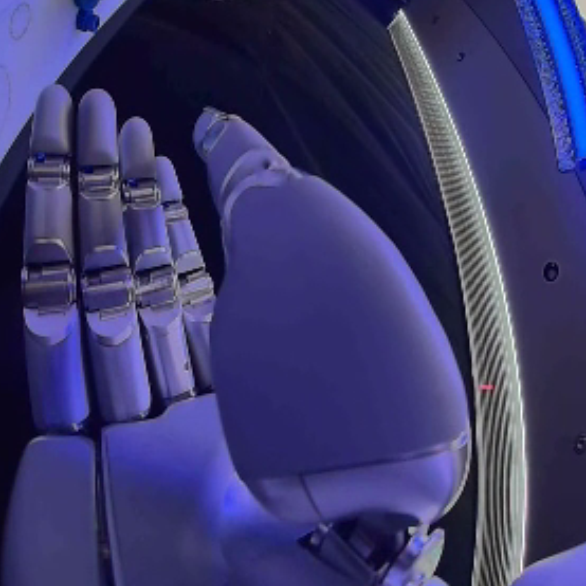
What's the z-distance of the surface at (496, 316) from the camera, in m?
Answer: 1.486 m.
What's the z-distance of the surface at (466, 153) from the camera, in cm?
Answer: 175.9 cm.
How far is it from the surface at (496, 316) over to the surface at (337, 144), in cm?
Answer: 125.2 cm.
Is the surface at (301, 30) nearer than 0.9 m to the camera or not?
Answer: No.
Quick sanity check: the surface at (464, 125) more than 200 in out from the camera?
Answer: No.
